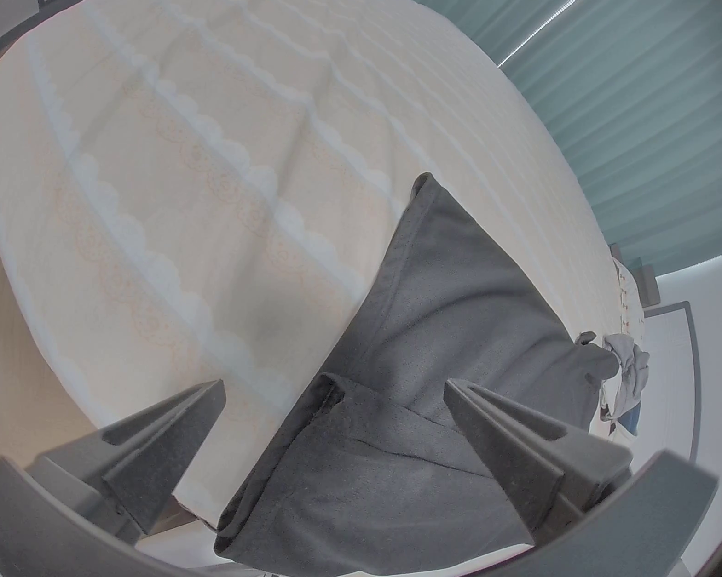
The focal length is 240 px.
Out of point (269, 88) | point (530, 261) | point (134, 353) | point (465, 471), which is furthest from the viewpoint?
point (530, 261)

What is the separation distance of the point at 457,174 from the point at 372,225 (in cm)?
14.9

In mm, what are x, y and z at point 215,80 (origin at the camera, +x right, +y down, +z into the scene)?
(-108, -161, 123)

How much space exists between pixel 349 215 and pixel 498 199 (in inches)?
9.28

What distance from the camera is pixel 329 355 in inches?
5.28

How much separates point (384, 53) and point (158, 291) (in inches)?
15.52

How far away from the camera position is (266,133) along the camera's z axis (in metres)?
0.14

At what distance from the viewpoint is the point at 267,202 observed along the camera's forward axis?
0.429 ft

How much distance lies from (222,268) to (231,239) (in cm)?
1.7

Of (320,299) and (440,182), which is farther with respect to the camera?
(440,182)

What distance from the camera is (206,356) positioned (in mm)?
103

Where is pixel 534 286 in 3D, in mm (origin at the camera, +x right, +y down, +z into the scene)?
(236, 1, 291)

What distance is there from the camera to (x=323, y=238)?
147mm

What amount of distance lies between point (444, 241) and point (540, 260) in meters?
0.24

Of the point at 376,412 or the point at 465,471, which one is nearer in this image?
the point at 376,412

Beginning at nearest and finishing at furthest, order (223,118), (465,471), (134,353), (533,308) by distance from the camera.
(134,353), (223,118), (465,471), (533,308)

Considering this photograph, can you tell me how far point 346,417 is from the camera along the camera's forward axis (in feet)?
0.42

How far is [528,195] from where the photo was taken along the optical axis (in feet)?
1.16

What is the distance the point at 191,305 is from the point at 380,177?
16.3cm

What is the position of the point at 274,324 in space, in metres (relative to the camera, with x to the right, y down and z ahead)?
(-0.046, 0.020, 0.123)

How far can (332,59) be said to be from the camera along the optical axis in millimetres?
190

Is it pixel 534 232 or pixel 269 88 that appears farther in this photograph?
pixel 534 232

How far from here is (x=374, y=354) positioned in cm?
14.4
